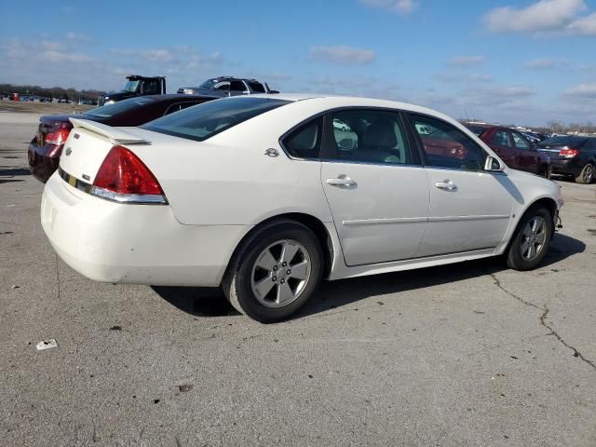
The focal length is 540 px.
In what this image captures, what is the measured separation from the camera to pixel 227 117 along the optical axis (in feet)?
12.8

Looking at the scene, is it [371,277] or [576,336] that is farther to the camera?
[371,277]

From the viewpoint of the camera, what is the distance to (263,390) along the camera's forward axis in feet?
9.62

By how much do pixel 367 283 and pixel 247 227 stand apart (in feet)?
5.74

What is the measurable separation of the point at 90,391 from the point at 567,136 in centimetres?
1788

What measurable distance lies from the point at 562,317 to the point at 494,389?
1606 millimetres

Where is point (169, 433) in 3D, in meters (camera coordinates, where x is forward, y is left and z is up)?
(2.51, 0.59, -0.97)

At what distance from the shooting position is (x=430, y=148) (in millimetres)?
4629

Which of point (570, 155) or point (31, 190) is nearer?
point (31, 190)

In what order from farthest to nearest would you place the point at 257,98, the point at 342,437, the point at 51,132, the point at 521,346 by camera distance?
the point at 51,132 > the point at 257,98 > the point at 521,346 > the point at 342,437

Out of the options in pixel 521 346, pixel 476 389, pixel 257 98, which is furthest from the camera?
pixel 257 98

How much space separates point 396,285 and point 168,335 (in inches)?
86.8

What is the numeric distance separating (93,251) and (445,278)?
3.32 metres

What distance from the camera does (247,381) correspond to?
3.01 meters

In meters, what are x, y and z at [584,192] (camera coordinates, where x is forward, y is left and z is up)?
(13.94, -7.33, 0.80)

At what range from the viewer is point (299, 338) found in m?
3.61

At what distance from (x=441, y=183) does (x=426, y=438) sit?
2.40 m

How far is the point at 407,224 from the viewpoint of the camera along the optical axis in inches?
170

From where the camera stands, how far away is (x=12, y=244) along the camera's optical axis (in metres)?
5.14

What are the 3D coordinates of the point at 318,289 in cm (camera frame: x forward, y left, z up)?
(461, -18, -56)

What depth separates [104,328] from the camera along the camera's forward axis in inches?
138

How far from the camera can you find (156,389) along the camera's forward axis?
2.85 metres

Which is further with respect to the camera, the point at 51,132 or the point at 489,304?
the point at 51,132
